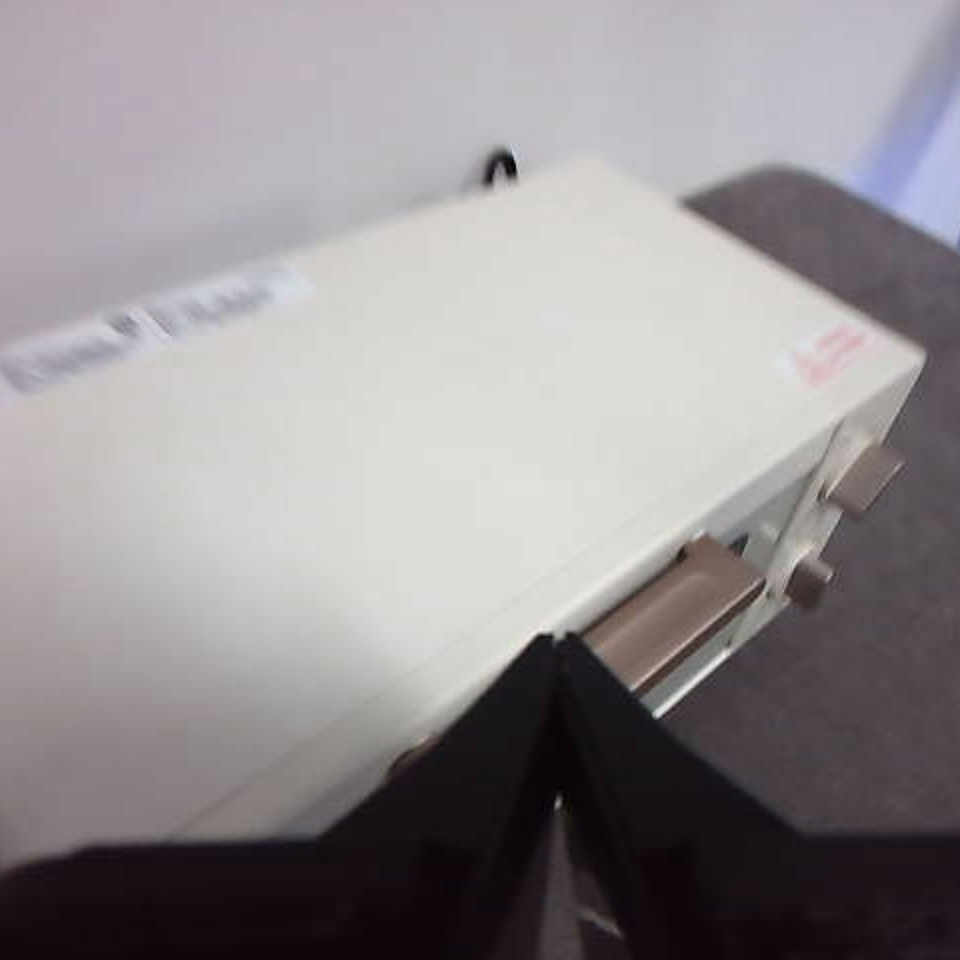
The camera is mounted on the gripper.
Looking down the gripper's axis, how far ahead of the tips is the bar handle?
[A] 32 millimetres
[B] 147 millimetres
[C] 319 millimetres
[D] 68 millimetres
B
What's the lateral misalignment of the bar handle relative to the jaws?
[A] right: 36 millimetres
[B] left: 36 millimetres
A
